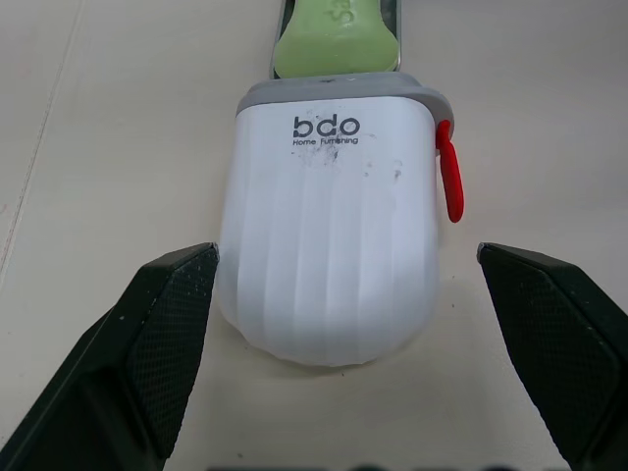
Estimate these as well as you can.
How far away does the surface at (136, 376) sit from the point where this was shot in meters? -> 0.060 m
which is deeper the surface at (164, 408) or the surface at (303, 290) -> the surface at (303, 290)
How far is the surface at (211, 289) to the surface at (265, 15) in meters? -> 0.149 m
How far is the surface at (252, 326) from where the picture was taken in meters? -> 0.101 m
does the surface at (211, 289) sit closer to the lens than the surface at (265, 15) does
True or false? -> true
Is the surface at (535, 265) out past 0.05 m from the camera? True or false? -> true
